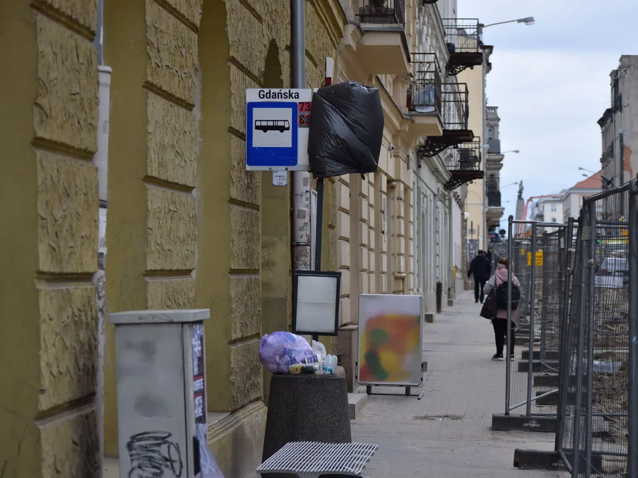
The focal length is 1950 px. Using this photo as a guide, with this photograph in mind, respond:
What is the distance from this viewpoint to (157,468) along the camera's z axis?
26.5 feet

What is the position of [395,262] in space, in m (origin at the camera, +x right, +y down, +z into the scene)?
(1.69, 0.52, 42.99)

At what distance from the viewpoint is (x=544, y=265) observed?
21899mm

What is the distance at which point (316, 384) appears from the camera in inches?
512

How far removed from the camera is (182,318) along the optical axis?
7.95 m

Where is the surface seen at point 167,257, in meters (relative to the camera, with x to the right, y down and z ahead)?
(-0.86, 0.11, 11.07)

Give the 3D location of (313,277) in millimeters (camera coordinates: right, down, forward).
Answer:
(-42, 282, 14418)

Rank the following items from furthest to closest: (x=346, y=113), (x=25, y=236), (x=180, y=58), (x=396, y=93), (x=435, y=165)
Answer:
1. (x=435, y=165)
2. (x=396, y=93)
3. (x=346, y=113)
4. (x=180, y=58)
5. (x=25, y=236)

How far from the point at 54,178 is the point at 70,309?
1.97ft

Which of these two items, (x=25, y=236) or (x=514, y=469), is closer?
(x=25, y=236)

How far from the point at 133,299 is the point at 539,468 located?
539 cm

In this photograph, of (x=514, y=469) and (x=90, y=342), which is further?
(x=514, y=469)

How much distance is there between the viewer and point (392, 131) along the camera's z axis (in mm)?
40572

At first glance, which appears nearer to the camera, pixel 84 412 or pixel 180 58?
pixel 84 412

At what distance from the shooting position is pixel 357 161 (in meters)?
14.1

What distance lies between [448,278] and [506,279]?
156 feet

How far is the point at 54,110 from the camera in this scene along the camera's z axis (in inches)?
308

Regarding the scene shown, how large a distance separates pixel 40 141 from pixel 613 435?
4956mm

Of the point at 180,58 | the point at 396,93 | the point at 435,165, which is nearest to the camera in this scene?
the point at 180,58

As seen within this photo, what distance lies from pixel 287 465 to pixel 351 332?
471 inches

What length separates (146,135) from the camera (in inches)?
414

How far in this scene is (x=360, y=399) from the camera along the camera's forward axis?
21.1 metres

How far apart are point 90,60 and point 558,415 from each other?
7174 millimetres
